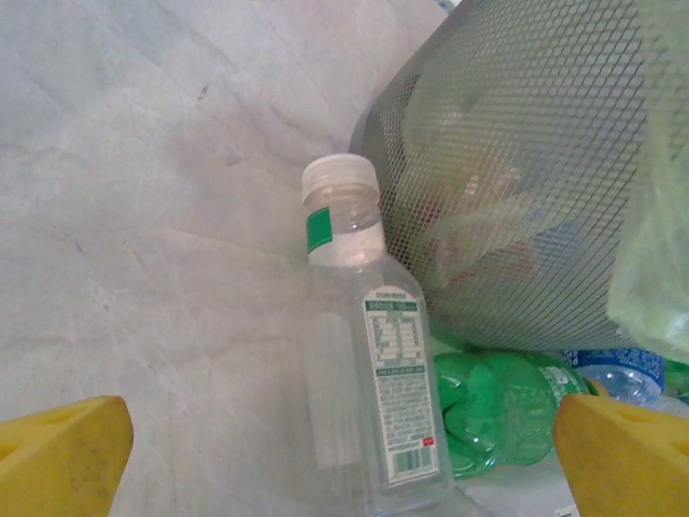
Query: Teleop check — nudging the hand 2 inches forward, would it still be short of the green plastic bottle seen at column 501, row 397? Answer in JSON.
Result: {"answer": true}
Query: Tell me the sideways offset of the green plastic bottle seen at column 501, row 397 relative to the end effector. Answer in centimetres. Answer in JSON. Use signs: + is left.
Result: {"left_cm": -8.3}
